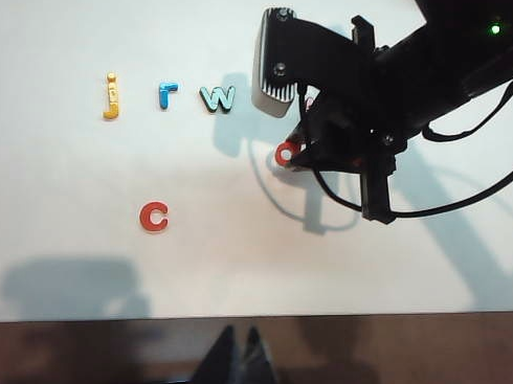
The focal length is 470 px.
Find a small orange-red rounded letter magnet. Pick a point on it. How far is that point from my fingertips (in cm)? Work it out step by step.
Where the fingertips would meet: at (239, 345), depth ≈ 9.5 cm
Small orange-red rounded letter magnet: at (148, 224), depth ≈ 39.5 cm
Forward = object depth − fingertip depth = 39.5 − 9.5 = 30.0 cm
Right of the fingertips ≈ -10.5 cm
Down from the fingertips ≈ 2.0 cm
Straight-line distance = √(forward² + right² + down²) = √(30.0² + (-10.5)² + 2.0²) = 31.8 cm
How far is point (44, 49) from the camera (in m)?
0.42
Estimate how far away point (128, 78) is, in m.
0.43
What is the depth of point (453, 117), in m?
0.51
